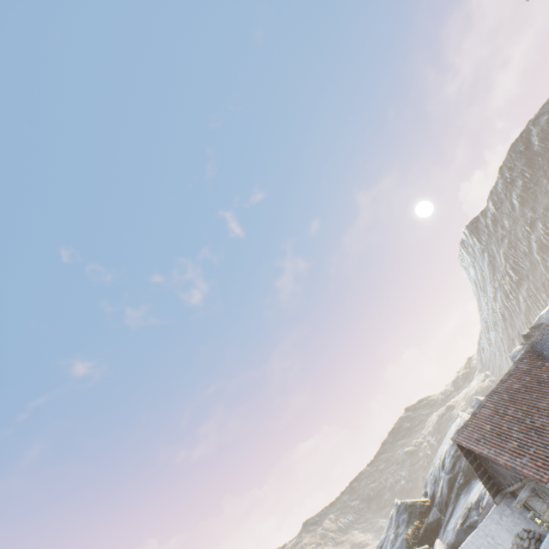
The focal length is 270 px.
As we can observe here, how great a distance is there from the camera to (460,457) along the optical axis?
27375mm

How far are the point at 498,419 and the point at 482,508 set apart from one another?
10.6 m

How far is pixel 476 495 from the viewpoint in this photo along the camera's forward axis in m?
21.6

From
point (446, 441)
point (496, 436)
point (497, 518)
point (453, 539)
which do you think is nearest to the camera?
point (496, 436)

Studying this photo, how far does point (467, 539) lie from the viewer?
14797mm

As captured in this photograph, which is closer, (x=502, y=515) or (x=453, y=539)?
(x=502, y=515)

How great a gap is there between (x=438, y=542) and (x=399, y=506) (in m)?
6.72

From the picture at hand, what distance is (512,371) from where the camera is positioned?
16.5 metres

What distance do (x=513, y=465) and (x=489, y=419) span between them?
2823 mm

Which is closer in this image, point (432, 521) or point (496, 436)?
point (496, 436)

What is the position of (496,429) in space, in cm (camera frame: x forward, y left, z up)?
(1389, -1122, -784)

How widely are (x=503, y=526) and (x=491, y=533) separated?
0.70 metres

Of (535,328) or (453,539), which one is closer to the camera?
(453,539)

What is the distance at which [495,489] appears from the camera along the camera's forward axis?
15.0m

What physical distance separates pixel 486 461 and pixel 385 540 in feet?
74.3

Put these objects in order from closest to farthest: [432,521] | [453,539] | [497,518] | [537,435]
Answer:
1. [537,435]
2. [497,518]
3. [453,539]
4. [432,521]

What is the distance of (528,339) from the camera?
29.6 m

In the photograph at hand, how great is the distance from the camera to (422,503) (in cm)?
2878

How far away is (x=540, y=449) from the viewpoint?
11898 mm

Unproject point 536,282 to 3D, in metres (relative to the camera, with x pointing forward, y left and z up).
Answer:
(79.81, -76.20, -2.37)

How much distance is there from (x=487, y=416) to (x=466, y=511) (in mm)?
13127

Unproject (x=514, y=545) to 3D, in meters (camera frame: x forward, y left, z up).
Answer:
(14.09, -12.30, -13.89)

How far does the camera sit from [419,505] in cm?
2859
